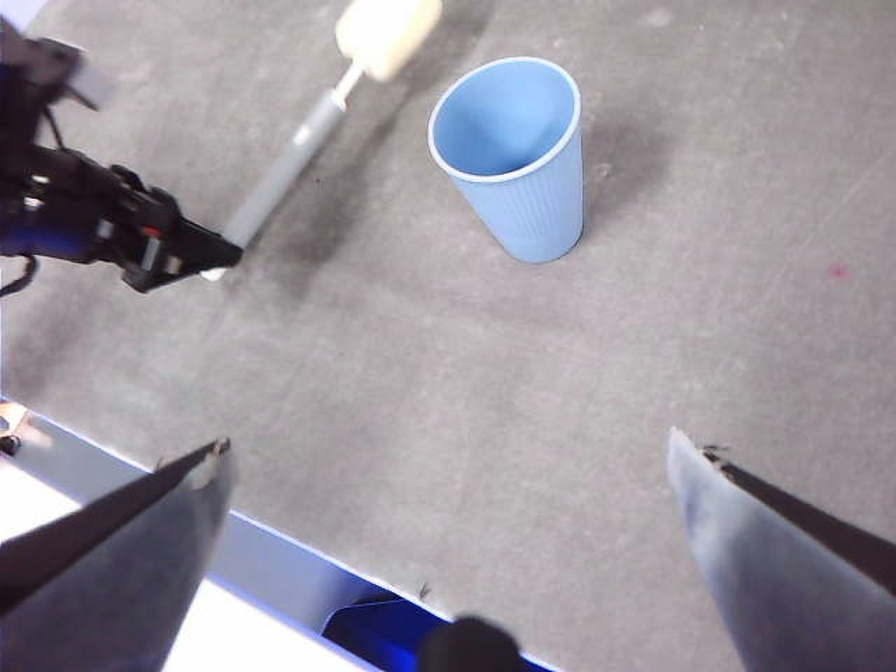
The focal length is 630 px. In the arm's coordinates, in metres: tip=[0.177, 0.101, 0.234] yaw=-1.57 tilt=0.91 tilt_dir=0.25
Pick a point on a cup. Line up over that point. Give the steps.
Cup: pixel (511, 157)
Where the gripper would land: (583, 588)
Error right in the picture ≈ -0.019 m
Error up in the picture ≈ 0.254 m
Picture right, in the arm's axes = (cos(yaw), sin(yaw)) = (cos(-1.57), sin(-1.57)) = (0.001, -1.000)
Picture up, in the arm's axes = (-sin(yaw), cos(yaw)) = (1.000, 0.001)
Move = error right * picture right + error up * picture up = -0.019 * (0.001, -1.000) + 0.254 * (1.000, 0.001) = (0.254, 0.019) m
New position = tip + move = (0.177, 0.101) + (0.254, 0.019) = (0.431, 0.120) m
Distance to move = sqrt(0.254^2 + 0.019^2) = 0.255 m
Lined up before the move (within 0.02 m)? 0.255 >= 0.02, so no
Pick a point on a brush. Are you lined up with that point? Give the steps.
Brush: pixel (303, 140)
Where the gripper would land: (583, 588)
Error right in the picture ≈ -0.196 m
Error up in the picture ≈ 0.342 m
Picture right, in the arm's axes = (cos(yaw), sin(yaw)) = (cos(-1.57), sin(-1.57)) = (0.001, -1.000)
Picture up, in the arm's axes = (-sin(yaw), cos(yaw)) = (1.000, 0.001)
Move = error right * picture right + error up * picture up = -0.196 * (0.001, -1.000) + 0.342 * (1.000, 0.001) = (0.342, 0.196) m
New position = tip + move = (0.177, 0.101) + (0.342, 0.196) = (0.519, 0.297) m
Distance to move = sqrt(0.342^2 + 0.196^2) = 0.394 m
Lined up (within 0.02 m)? 0.394 >= 0.02, so no
